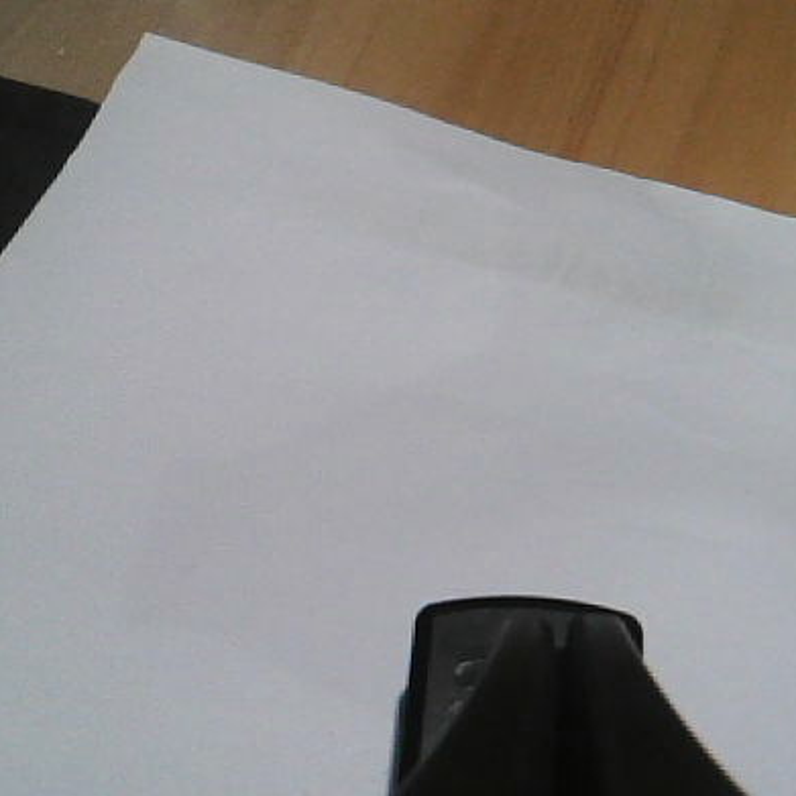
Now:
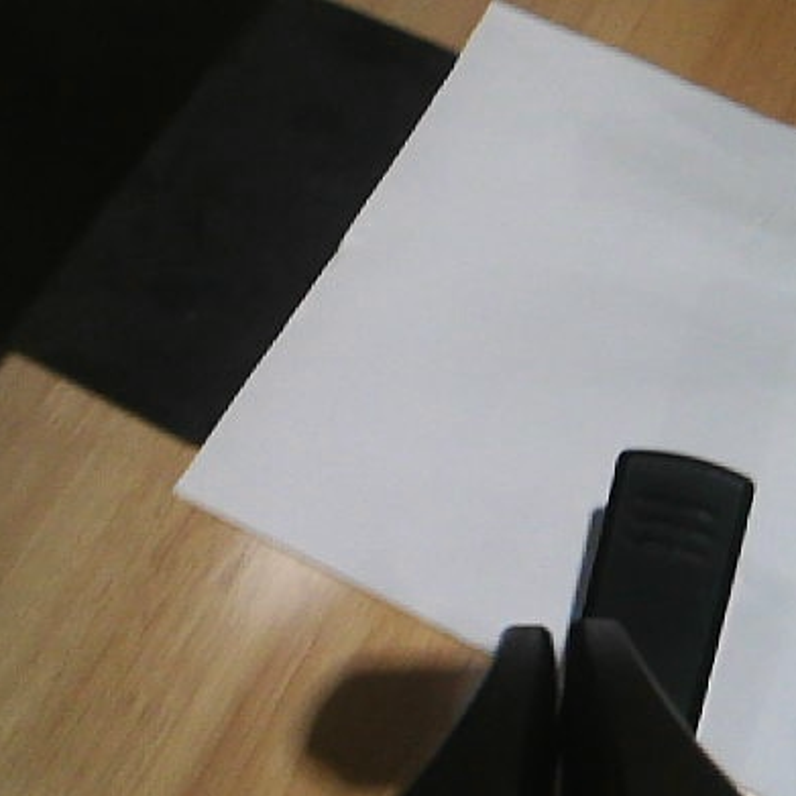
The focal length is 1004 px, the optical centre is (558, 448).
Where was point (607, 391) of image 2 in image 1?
[379, 539]
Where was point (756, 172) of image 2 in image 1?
[540, 222]
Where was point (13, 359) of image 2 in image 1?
out of view
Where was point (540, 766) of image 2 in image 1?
on the gripper
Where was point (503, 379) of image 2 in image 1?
[209, 546]
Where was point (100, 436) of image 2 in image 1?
out of view
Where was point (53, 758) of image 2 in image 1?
out of view
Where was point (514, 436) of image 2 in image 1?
[234, 635]
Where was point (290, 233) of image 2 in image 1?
out of view
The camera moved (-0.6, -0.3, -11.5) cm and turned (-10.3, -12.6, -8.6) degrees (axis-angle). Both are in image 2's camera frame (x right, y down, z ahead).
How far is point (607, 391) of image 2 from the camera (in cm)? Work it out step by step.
In image 1: (379, 539)
Lens distortion: small
Corrected for the turn = (379, 539) rotated by (10.3, 12.6, 8.6) degrees = (603, 347)
Shift in y = 347 - 391 = -44 px
Pixels from centre = 347 - 448 = -101 px
Depth = (focal length · move down - pixels from centre · move ahead) / shift = (1004 · (-0.3) - (-101) · (-11.5)) / (-44) = (-301.2 - 1161.5) / (-44) = -1462.7 / (-44) = 33.2 cm
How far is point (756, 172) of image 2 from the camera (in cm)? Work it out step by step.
In image 1: (540, 222)
Lens distortion: small
Corrected for the turn = (540, 222) rotated by (10.3, 12.6, 8.6) degrees = (821, 31)
Shift in y = 31 - 172 = -141 px
Pixels from centre = 31 - 448 = -417 px
Depth = (focal length · move down - pixels from centre · move ahead) / shift = (1004 · (-0.3) - (-417) · (-11.5)) / (-141) = (-301.2 - 4795.5) / (-141) = -5096.7 / (-141) = 36.1 cm
